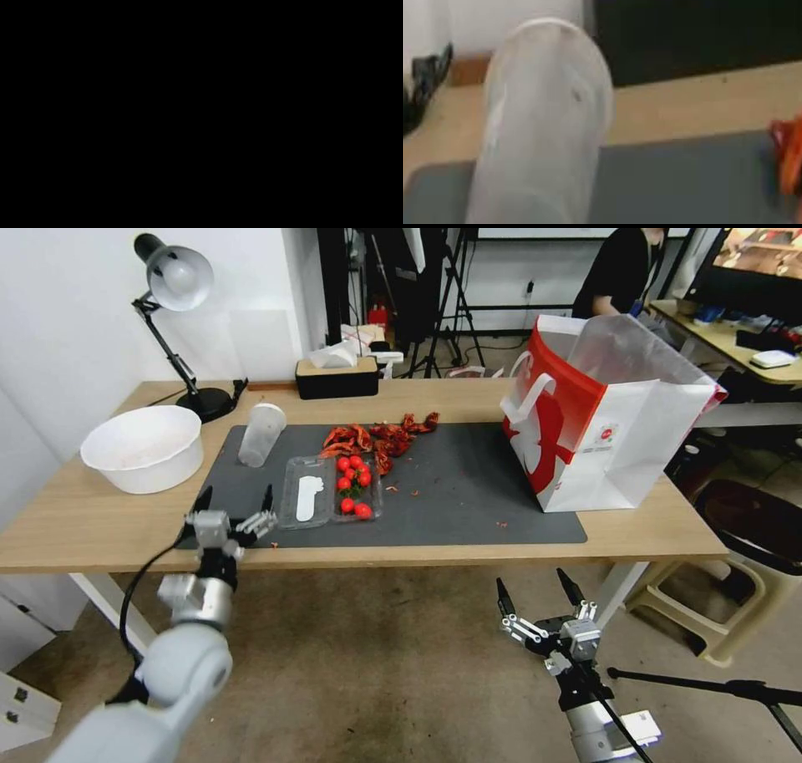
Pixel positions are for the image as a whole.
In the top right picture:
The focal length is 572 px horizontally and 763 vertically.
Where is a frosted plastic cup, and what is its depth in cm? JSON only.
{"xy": [534, 164], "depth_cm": 29.1}
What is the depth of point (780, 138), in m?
0.388
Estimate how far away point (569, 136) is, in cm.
32.1
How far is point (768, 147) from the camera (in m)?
0.421
